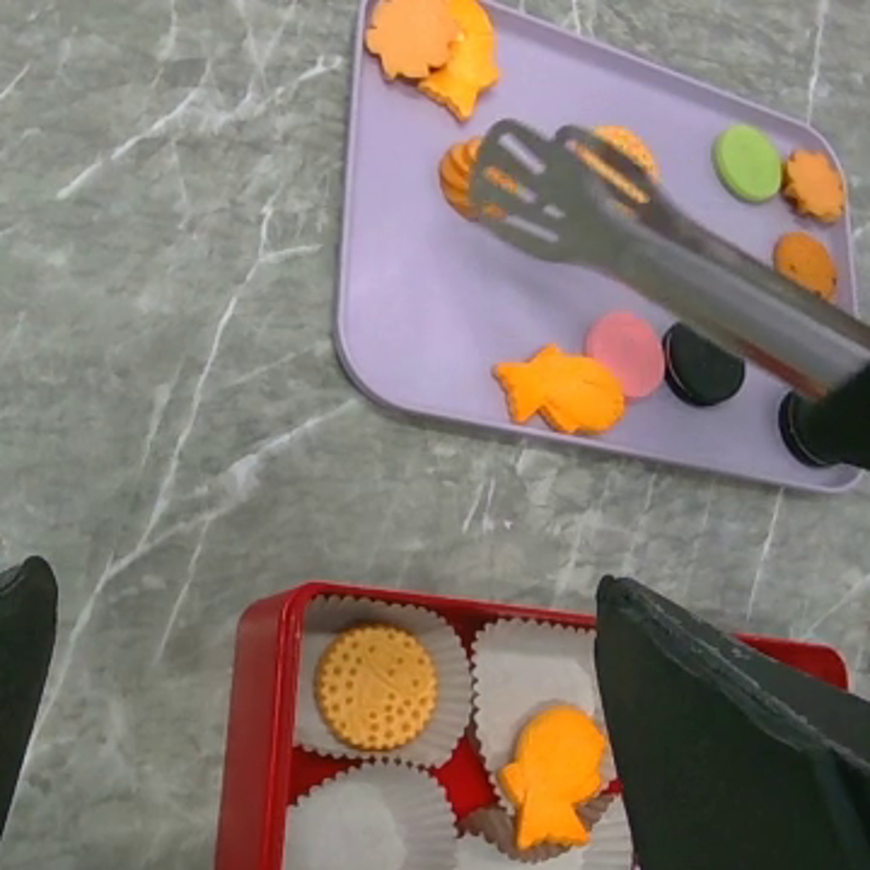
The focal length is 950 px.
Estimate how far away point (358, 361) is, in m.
0.41
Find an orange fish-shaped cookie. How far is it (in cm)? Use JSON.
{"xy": [564, 387], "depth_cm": 42.6}
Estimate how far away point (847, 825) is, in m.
0.07
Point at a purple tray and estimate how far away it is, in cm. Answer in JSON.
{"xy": [441, 303], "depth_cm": 42.8}
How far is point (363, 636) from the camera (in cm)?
36.2
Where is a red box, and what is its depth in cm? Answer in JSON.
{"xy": [269, 774], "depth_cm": 30.0}
